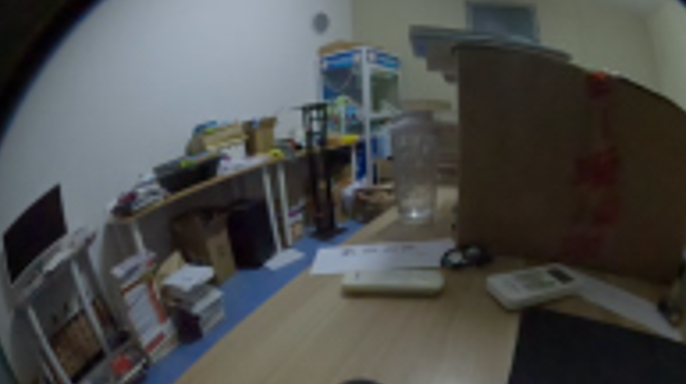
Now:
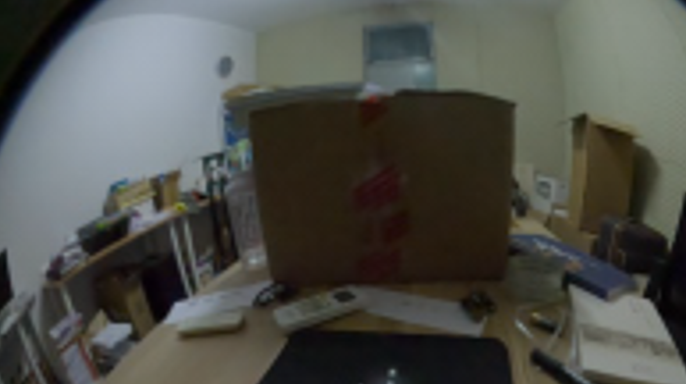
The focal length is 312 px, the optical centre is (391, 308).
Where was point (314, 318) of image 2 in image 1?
[541, 296]
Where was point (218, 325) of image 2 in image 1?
[409, 286]
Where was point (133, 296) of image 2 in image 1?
[215, 239]
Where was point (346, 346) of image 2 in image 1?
[590, 338]
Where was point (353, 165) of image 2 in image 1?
[578, 134]
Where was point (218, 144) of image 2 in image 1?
[314, 96]
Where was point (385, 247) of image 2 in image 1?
[592, 229]
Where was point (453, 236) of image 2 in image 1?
[649, 234]
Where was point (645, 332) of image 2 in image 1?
out of view
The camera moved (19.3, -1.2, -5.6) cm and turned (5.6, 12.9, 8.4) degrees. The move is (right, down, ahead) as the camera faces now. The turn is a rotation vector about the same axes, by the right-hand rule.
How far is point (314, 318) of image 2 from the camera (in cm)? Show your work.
Same point in image 1: (541, 296)
Lens distortion: too large to triangulate
Estimated depth ≈ 40.8 cm
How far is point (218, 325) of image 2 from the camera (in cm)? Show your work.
Same point in image 1: (409, 286)
Lens distortion: too large to triangulate
Estimated depth ≈ 40.1 cm
